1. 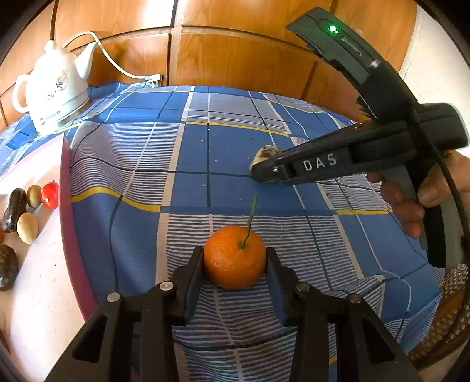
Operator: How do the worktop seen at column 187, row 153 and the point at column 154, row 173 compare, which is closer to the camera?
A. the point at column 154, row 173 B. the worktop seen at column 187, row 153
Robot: A
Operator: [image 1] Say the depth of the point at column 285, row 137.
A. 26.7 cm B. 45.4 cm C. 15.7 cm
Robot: A
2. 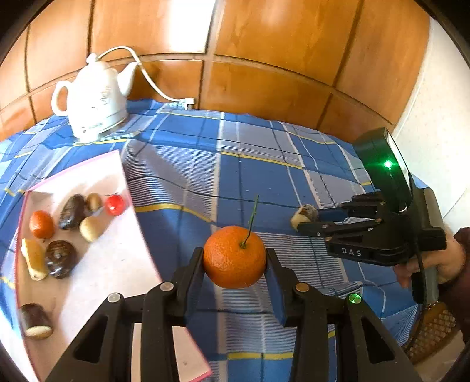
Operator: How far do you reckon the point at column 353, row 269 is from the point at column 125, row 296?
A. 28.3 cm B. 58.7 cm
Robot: A
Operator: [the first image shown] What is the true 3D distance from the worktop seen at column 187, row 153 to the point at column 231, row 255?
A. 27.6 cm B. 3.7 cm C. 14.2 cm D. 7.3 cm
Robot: C
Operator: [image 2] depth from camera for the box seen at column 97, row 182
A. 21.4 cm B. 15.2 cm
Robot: A
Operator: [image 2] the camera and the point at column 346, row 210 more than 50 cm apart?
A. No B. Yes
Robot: A
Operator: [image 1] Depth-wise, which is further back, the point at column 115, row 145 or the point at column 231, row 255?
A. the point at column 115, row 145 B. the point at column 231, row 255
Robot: A
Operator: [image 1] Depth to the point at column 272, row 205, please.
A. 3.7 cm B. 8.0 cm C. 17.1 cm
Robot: C
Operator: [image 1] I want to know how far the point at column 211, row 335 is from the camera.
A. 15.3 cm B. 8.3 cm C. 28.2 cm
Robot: B
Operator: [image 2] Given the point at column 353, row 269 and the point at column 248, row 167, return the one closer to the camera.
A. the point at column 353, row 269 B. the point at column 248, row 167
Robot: A
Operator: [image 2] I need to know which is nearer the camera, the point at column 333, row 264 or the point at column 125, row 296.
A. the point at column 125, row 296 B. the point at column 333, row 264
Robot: A
